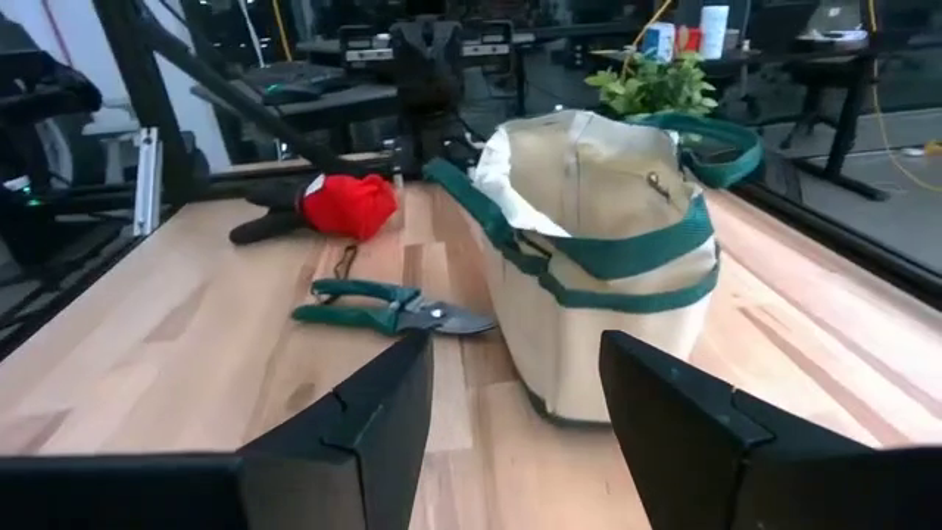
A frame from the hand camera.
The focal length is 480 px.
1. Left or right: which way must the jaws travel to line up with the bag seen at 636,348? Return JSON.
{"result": "right"}
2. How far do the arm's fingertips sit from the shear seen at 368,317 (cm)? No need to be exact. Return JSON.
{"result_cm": 29}
